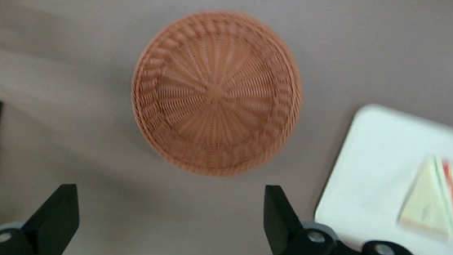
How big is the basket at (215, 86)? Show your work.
True span ≈ 29.0 cm
Opposite edges: (132, 93), (300, 93)
Span in pixels = 300 - 132 = 168 px
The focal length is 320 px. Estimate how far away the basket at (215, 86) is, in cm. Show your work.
Distance = focal length × true span / span in pixels = 320 × 29.0 / 168 = 55.2 cm
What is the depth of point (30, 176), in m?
0.648
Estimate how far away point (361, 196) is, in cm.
62.2
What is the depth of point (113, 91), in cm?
61.1
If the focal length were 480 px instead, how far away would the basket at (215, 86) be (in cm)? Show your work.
Distance = focal length × true span / span in pixels = 480 × 29.0 / 168 = 82.9 cm
